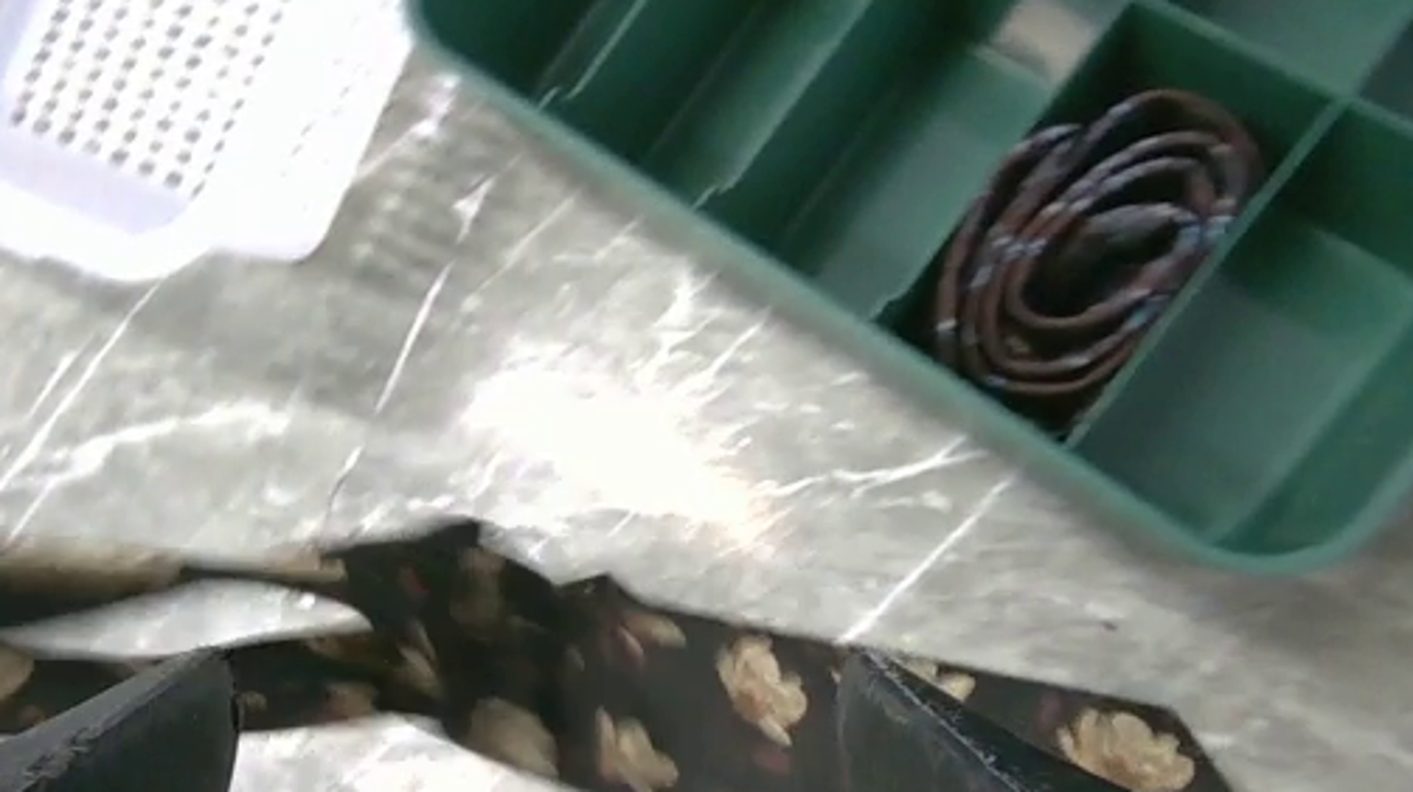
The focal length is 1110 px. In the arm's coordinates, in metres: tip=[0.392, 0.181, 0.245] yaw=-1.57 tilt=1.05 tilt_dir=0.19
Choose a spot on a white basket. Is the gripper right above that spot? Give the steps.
White basket: at (122, 77)
Spot straight below the gripper: (774, 692)
Gap right in the image ≈ -0.269 m
Gap up in the image ≈ 0.260 m
Image right, in the arm's axes = (cos(yaw), sin(yaw)) = (cos(-1.57), sin(-1.57)) = (0.001, -1.000)
Image up, in the arm's axes = (-sin(yaw), cos(yaw)) = (1.000, 0.001)
Move = gap right · image right + gap up · image up = -0.269 · (0.001, -1.000) + 0.260 · (1.000, 0.001) = (0.260, 0.269) m
New position = tip + move = (0.392, 0.181) + (0.260, 0.269) = (0.652, 0.450) m
Length of the move = √(0.260² + 0.269²) = 0.374 m
Lined up (within 0.02 m)? 0.374 ≥ 0.02, so no
